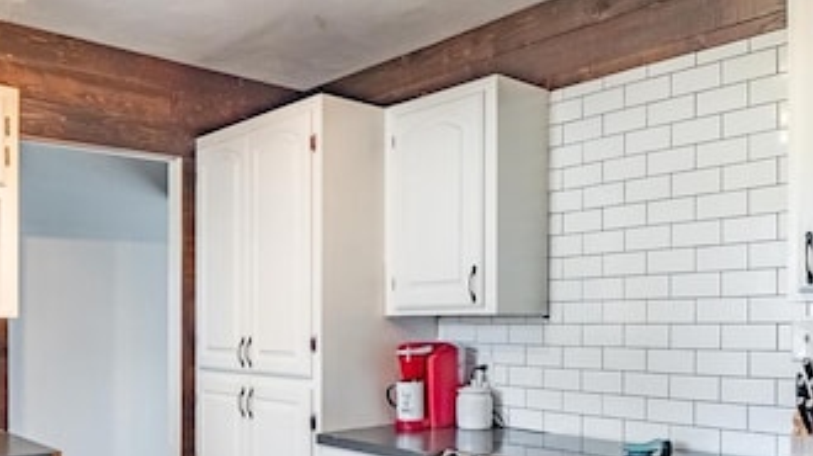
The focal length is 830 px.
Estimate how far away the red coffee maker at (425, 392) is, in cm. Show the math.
Edge pixels: (424, 341), (424, 431)
Real size: about 35.7 cm
Apparent size = 431 - 341 = 90 px
Depth = focal length * real size / apparent size = 830 * 35.7 / 90 = 329.2 cm
